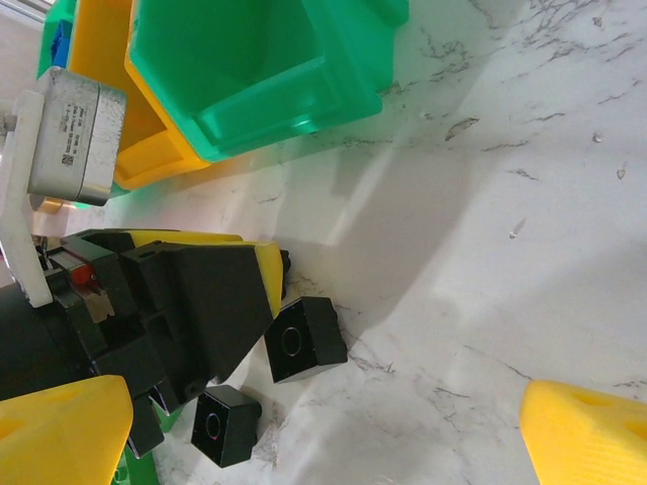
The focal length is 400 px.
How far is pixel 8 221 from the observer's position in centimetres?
12.4

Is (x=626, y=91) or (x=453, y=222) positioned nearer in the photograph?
(x=626, y=91)

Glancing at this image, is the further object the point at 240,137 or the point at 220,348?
the point at 240,137

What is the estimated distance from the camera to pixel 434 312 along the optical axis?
0.160 m

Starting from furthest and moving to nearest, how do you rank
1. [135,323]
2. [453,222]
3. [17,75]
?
[17,75], [453,222], [135,323]

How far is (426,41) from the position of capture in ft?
0.590

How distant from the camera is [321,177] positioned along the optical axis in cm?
21.3

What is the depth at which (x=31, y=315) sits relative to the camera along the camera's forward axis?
0.133 m

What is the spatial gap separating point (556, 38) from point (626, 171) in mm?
56

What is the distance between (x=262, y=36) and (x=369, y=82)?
0.137 m

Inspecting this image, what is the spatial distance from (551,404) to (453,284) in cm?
7.7

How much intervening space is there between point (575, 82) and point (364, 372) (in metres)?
0.140

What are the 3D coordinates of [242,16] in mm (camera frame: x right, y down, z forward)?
(-51, -144, 248)

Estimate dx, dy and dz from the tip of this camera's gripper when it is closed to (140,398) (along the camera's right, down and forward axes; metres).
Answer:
(-0.062, 0.016, 0.040)

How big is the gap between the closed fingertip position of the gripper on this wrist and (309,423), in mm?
116

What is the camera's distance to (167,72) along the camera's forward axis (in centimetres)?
20.8

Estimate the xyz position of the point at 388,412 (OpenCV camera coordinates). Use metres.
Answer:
(0.028, 0.071, 0.168)

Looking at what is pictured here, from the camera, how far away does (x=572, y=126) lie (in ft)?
0.443

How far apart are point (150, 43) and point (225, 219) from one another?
0.112 meters

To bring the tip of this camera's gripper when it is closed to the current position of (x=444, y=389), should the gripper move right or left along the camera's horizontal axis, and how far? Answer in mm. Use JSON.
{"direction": "right", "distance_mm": 46}

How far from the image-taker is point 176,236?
203mm

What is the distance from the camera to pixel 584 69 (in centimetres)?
13.5

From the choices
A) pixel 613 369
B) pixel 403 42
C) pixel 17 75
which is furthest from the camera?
pixel 17 75

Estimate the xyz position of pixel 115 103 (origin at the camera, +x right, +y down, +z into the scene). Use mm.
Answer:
(-75, -51, 142)

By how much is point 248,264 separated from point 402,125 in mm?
94

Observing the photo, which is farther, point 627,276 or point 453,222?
point 453,222

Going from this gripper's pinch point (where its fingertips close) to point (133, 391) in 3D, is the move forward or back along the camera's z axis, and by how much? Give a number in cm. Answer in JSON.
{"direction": "forward", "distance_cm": 3.8}
